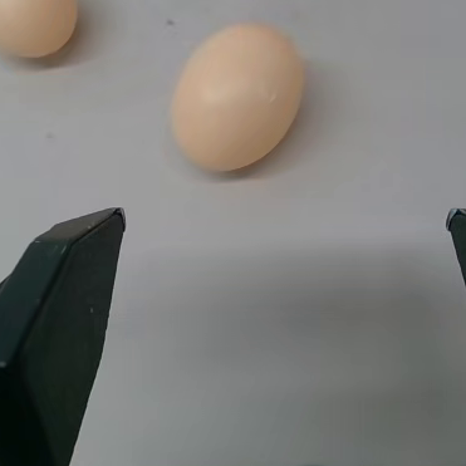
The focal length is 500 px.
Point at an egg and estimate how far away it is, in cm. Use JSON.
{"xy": [241, 84], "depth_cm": 14.0}
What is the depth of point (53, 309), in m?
0.066
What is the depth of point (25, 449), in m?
0.064
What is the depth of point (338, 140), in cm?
15.8
